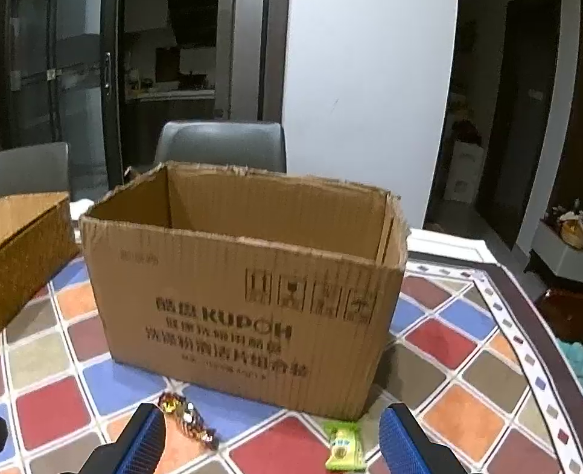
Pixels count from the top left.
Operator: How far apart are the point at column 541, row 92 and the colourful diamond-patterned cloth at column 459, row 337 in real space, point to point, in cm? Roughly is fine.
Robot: 278 cm
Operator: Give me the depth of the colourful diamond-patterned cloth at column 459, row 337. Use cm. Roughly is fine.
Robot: I'd estimate 39 cm.
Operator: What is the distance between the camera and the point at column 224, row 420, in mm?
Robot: The depth is 268 mm.
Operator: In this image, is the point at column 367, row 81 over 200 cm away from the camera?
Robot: No.
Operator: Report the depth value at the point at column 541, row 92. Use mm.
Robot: Estimated at 2200 mm.
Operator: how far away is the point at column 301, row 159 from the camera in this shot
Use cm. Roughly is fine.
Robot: Estimated at 140 cm.
